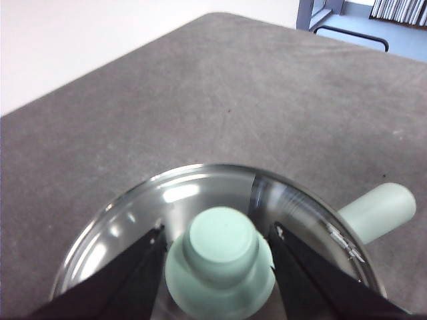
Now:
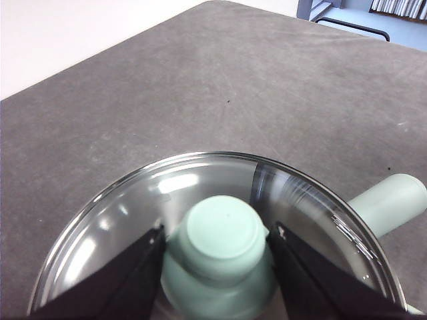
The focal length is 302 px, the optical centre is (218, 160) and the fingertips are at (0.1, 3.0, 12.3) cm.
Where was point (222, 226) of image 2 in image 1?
[220, 235]
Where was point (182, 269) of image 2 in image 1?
[186, 271]
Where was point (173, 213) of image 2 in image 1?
[177, 219]
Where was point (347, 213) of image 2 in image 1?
[338, 223]
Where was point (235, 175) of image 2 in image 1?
[234, 185]
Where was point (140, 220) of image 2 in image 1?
[145, 225]
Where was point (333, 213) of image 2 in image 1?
[326, 222]
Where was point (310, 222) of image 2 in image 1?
[305, 229]
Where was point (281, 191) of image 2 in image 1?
[278, 201]
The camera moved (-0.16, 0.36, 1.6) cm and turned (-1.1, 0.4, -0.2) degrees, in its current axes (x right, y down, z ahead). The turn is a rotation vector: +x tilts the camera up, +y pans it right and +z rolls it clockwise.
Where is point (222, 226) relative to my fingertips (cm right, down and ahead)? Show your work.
In image 1: (220, 235)
Lens distortion: small
Corrected for the turn = (220, 235) rotated by (1.1, -0.4, 0.2) degrees = (218, 229)
Parallax in x = 218 − 222 = -4 px, too small to triangulate
Depth ≈ 10.4 cm
Right of the camera = (x − centre x) × depth ÷ focal length = (222 − 218) × 10.4 ÷ 302 = 0.1 cm
Down from the camera = (y − centre y) × depth ÷ focal length = (226 − 160) × 10.4 ÷ 302 = 2.3 cm
From the fingertips = (right, down, depth) − fingertips = (0.1, 2.3, 10.4) − (0.1, 3.0, 12.3) = (0.0, -0.7, -1.9) cm
Between the fingers? maybe
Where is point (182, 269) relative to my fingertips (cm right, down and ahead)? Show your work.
In image 1: (186, 271)
Lens distortion: small
Corrected for the turn = (186, 271) rotated by (1.1, -0.4, 0.2) degrees = (184, 264)
Parallax in y = 264 − 269 = -5 px, too small to triangulate
Depth ≈ 11.0 cm
Right of the camera = (x − centre x) × depth ÷ focal length = (182 − 218) × 11.0 ÷ 302 = -1.3 cm
Down from the camera = (y − centre y) × depth ÷ focal length = (269 − 160) × 11.0 ÷ 302 = 4.0 cm
From the fingertips = (right, down, depth) − fingertips = (-1.3, 4.0, 11.0) − (0.1, 3.0, 12.3) = (-1.4, 1.0, -1.3) cm
Between the fingers? yes
